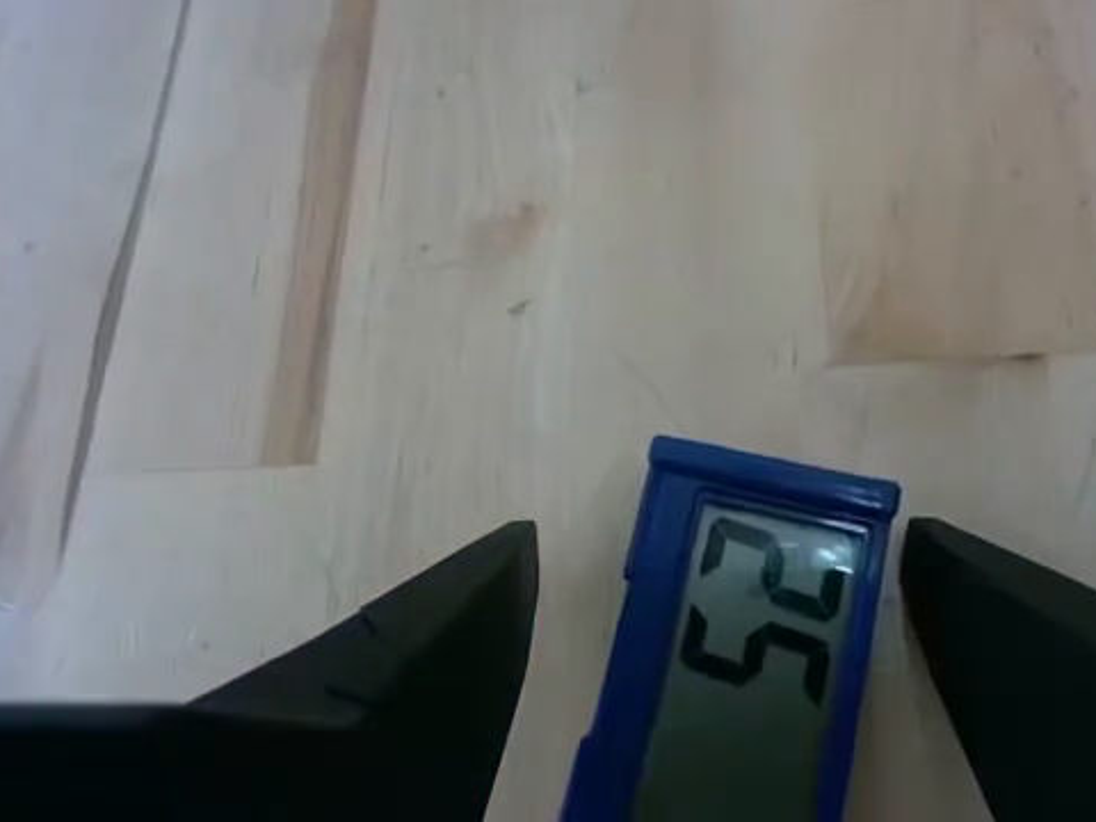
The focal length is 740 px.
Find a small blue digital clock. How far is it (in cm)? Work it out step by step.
Position in the image: (745, 640)
Opposite edges: (618, 629), (864, 680)
Apparent size = sqrt((864 - 618)**2 + (680 - 629)**2) = 251 px
Real size ~ 3.0 cm
Depth = focal length * real size / apparent size = 740 * 3.0 / 251 = 8.8 cm
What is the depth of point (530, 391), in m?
0.122
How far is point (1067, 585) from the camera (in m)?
0.082
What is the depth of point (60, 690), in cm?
11.5
